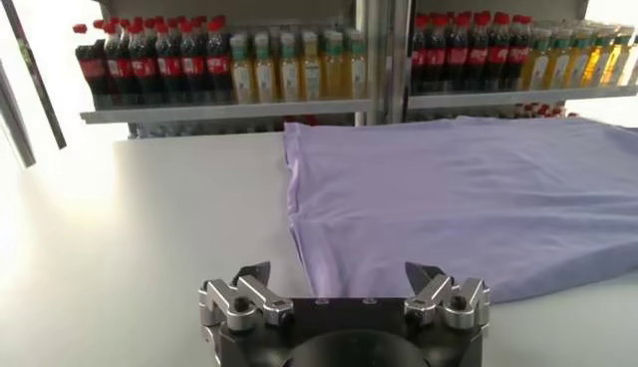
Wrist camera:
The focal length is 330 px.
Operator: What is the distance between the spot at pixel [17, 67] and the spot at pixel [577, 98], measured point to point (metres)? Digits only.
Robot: 2.291
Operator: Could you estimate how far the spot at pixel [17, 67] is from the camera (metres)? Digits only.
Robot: 1.465
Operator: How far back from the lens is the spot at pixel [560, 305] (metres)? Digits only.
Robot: 0.216
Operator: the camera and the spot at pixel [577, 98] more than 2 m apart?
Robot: no
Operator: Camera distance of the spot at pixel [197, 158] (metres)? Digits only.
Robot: 0.445
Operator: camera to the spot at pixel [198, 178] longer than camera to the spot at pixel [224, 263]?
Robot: yes
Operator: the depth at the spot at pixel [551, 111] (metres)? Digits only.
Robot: 1.311
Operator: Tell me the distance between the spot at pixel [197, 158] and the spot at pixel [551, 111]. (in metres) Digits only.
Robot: 1.427
